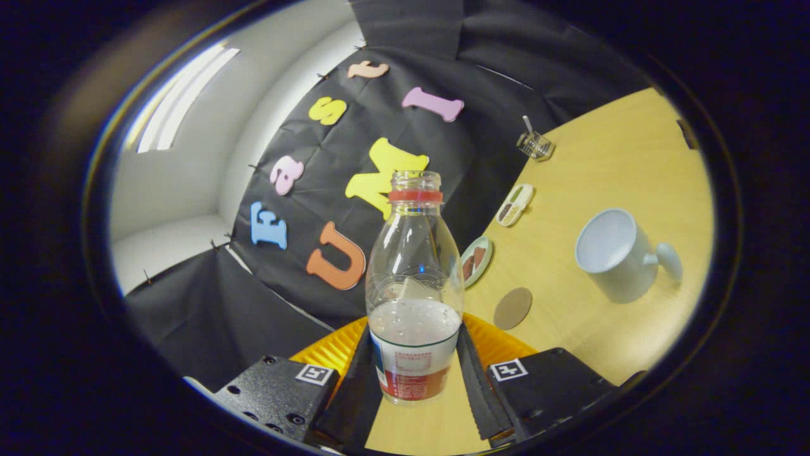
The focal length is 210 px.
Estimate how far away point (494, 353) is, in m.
0.083
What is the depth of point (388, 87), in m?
0.849
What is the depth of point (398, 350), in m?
0.097
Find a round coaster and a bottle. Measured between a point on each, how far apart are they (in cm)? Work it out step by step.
Round coaster: pixel (516, 303), depth ~ 37.5 cm
Bottle: pixel (414, 284), depth ~ 9.9 cm
Gap across the image ~ 25.6 cm
Depth gap = 37.5 - 9.9 = 27.6 cm
Distance = sqrt(gap across the image**2 + depth gap**2) = sqrt(25.6**2 + 27.6**2) = 37.6 cm
